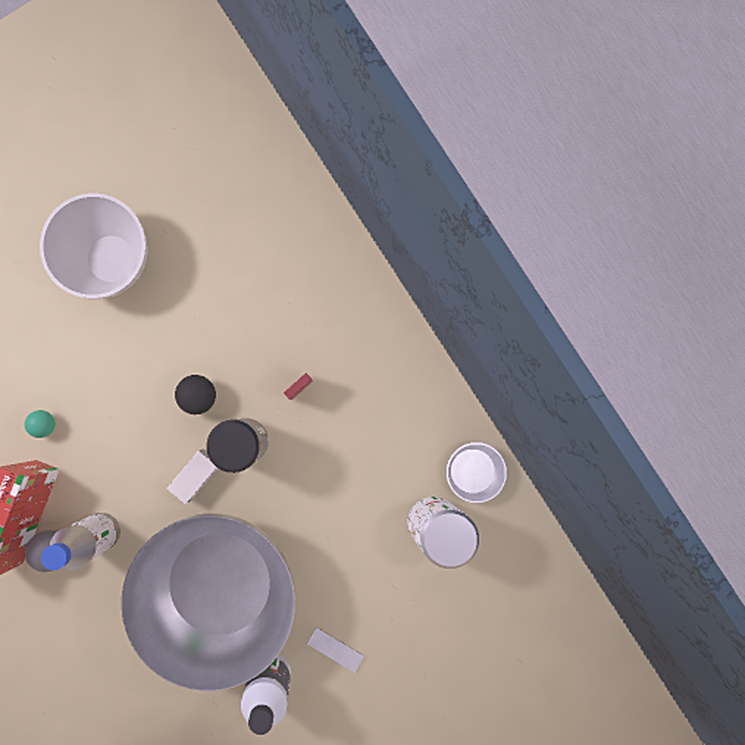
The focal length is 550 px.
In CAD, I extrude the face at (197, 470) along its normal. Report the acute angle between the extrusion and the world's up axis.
Roughly 0 deg

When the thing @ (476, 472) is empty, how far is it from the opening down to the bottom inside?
Roughly 0.019 m

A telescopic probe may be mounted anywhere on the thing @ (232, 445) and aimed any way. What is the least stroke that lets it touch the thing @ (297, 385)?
Roughly 0.056 m

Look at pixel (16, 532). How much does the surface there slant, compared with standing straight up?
Roughly 0 deg

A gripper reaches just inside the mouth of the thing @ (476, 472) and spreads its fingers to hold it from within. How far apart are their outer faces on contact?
Roughly 0.080 m

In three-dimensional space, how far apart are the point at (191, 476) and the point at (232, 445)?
Roughly 0.123 m

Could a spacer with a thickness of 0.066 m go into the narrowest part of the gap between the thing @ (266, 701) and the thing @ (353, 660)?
Nope

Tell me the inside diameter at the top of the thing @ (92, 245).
Roughly 0.132 m

